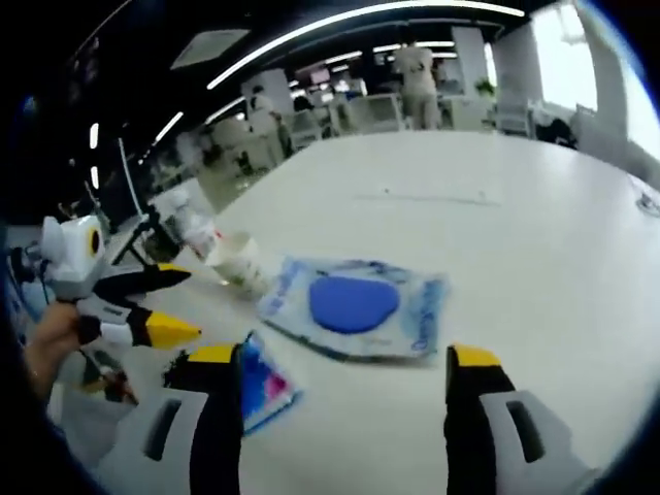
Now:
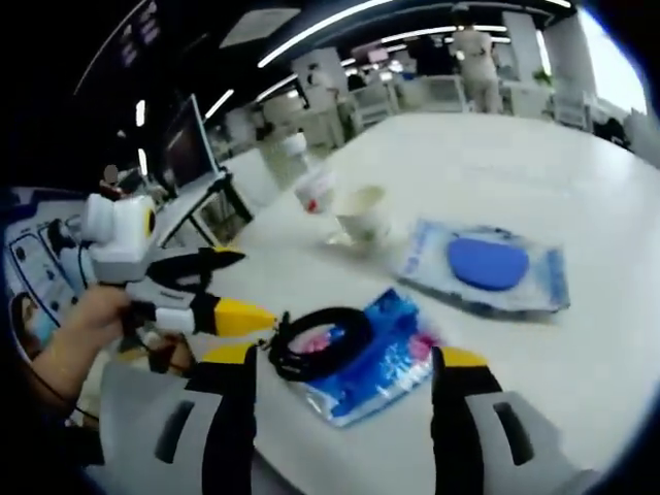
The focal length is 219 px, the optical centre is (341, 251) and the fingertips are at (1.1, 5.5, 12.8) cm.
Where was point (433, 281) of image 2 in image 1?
[290, 324]
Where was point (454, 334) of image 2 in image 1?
[303, 378]
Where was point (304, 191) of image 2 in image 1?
[190, 239]
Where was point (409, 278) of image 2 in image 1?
[271, 321]
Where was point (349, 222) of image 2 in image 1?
[219, 268]
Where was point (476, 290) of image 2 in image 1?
[331, 333]
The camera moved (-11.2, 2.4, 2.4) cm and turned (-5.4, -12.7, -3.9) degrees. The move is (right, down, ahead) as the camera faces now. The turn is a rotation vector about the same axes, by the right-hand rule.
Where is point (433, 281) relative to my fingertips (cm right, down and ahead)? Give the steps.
In image 1: (290, 324)
Lens distortion: too large to triangulate
Depth by eye: about 22.7 cm
Right of the camera: about 10.3 cm
Down from the camera: about 3.3 cm
From the fingertips = (right, down, depth) - fingertips = (10.3, 3.3, 22.7) - (1.1, 5.5, 12.8) = (9.2, -2.2, 9.9) cm
Between the fingers? no
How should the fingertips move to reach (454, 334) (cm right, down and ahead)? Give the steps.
In image 1: (303, 378)
Lens distortion: too large to triangulate
Depth by eye: about 18.5 cm
Right of the camera: about 11.2 cm
Down from the camera: about 8.3 cm
From the fingertips = (right, down, depth) - fingertips = (11.2, 8.3, 18.5) - (1.1, 5.5, 12.8) = (10.1, 2.8, 5.7) cm
Between the fingers? no
